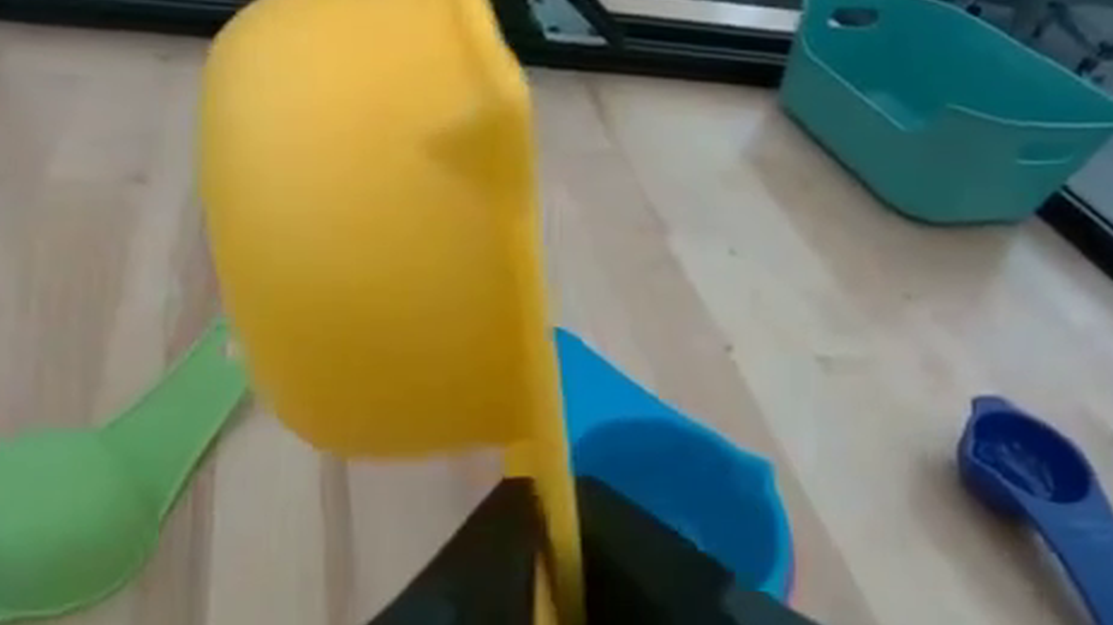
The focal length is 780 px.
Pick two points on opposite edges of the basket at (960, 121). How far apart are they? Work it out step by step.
True span ≈ 20.0 cm
Edges: (798, 33), (1060, 185)
Span in the image = √((1060 − 798)² + (185 − 33)²) = 303 px
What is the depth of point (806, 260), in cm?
43.4
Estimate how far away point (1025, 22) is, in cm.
300.9
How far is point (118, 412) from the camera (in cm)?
28.8
